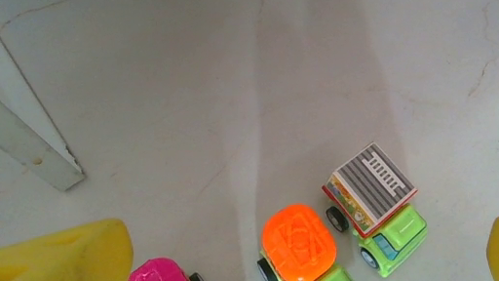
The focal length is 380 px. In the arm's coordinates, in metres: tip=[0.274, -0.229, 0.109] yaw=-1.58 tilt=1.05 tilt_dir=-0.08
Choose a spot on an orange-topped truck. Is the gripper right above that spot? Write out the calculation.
Orange-topped truck: at (298, 249)
Going straight down, the gripper lands at: (290, 279)
Error right in the image ≈ 0.003 m
Error up in the image ≈ 0.010 m
Image right, in the arm's axes = (cos(yaw), sin(yaw)) = (cos(-1.58), sin(-1.58)) = (-0.009, -1.000)
Image up, in the arm's axes = (-sin(yaw), cos(yaw)) = (1.000, -0.009)
Move = error right * image right + error up * image up = 0.003 * (-0.009, -1.000) + 0.010 * (1.000, -0.009) = (0.010, -0.003) m
Goal = tip + move = (0.274, -0.229) + (0.010, -0.003) = (0.284, -0.232) m
Distance to move = sqrt(0.010^2 + (-0.003)^2) = 0.010 m
Lined up (within 0.02 m)? 0.010 < 0.02, so yes
